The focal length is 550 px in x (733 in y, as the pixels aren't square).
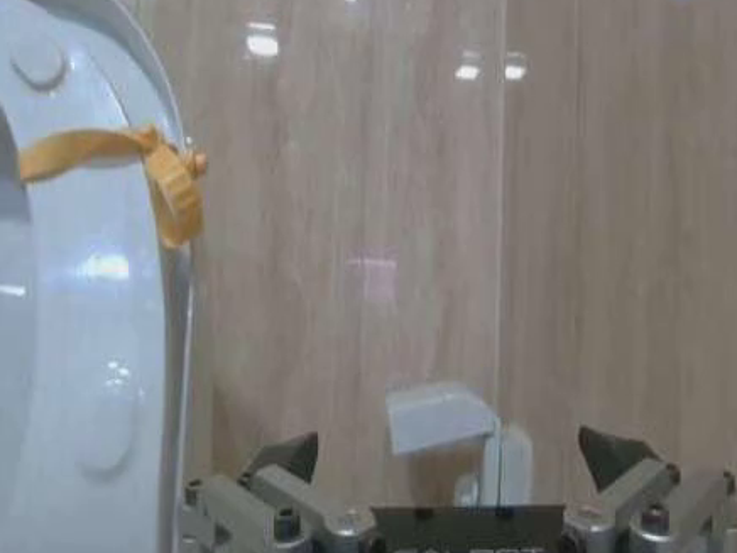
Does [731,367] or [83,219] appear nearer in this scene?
[731,367]

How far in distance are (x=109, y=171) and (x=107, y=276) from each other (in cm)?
6.0

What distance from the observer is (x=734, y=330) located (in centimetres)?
28.2

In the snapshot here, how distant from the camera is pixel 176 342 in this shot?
331mm

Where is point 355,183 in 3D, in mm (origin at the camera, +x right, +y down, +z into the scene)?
(-14, -86, 683)

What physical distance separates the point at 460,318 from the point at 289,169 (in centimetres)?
25.0

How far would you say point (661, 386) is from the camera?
356mm

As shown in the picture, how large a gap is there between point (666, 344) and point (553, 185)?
252 millimetres

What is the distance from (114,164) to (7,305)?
13.6 cm

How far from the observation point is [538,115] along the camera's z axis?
0.639 metres

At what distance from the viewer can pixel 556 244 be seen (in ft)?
1.873

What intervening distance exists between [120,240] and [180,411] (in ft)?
0.284

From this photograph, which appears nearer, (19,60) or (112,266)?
(112,266)

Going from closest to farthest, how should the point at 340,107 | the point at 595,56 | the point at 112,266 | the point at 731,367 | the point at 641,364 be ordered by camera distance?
the point at 731,367
the point at 112,266
the point at 641,364
the point at 595,56
the point at 340,107

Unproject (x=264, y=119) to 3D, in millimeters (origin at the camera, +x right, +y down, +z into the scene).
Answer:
(-126, -146, 696)

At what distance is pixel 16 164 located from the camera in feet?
1.417

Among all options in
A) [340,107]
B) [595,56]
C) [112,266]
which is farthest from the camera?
[340,107]

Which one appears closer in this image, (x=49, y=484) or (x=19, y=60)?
(x=49, y=484)

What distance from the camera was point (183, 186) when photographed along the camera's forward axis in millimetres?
345

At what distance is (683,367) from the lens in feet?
1.087

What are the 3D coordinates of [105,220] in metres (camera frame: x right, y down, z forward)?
(-0.157, -0.025, 0.349)

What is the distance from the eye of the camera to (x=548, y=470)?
1.661 feet

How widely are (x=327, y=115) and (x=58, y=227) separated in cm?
39.2
